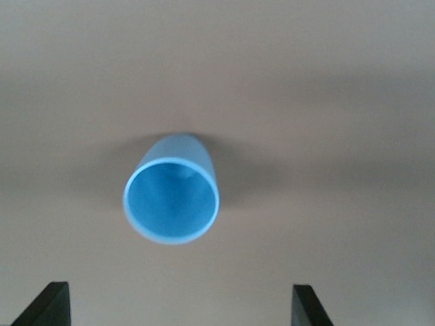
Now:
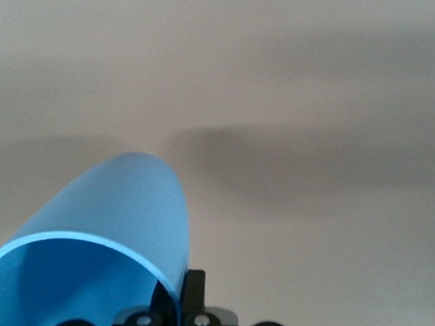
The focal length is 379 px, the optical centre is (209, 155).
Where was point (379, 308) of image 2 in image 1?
[372, 279]
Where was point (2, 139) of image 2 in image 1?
[80, 118]
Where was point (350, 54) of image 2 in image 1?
[356, 66]
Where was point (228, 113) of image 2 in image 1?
[260, 107]
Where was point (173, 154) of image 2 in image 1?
[214, 138]
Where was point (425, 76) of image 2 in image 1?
[412, 86]
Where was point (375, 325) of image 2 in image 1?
[367, 294]
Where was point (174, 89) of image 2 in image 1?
[220, 86]
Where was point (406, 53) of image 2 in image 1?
[398, 68]
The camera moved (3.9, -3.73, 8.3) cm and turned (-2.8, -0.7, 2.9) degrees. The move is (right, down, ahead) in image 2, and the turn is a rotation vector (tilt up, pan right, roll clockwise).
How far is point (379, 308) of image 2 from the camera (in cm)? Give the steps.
In image 1: (372, 279)
Lens distortion: small
Corrected for the turn = (372, 279) rotated by (2.8, 0.7, -2.9) degrees = (381, 251)
Shift in y = 251 - 308 = -57 px
Pixels from centre = 251 - 155 = 96 px
Depth = (focal length * move down - pixels from centre * move ahead) / shift = (379 * (-3.73) - 96 * 8.3) / (-57) = (-1413.67 - 796.8) / (-57) = -2210.47 / (-57) = 38.8 cm
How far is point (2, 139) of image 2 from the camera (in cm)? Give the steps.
In image 1: (80, 118)
Lens distortion: small
Corrected for the turn = (80, 118) rotated by (2.8, 0.7, -2.9) degrees = (82, 106)
Shift in x = 82 - 2 = 80 px
Pixels from centre = 82 - 209 = -127 px
Depth = (focal length * move right - pixels from centre * move ahead) / shift = (379 * 3.9 - (-127) * 8.3) / 80 = (1478.1 - (-1054.1)) / 80 = 2532.2 / 80 = 31.7 cm
